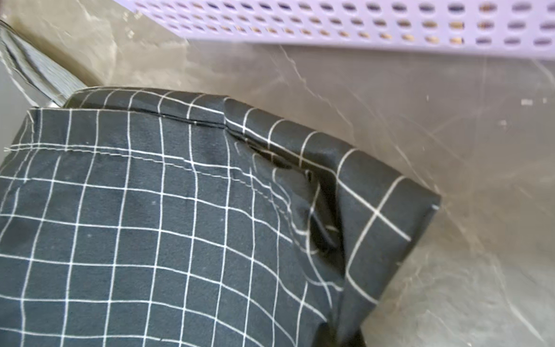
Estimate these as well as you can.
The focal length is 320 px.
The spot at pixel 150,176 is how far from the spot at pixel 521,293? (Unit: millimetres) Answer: 212 mm
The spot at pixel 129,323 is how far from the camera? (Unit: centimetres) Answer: 19.9 cm
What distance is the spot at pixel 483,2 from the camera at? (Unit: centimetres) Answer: 13.1 cm
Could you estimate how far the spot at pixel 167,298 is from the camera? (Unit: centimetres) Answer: 19.5 cm
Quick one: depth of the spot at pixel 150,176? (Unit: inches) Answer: 7.5 in
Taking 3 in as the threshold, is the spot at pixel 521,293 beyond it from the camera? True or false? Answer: true
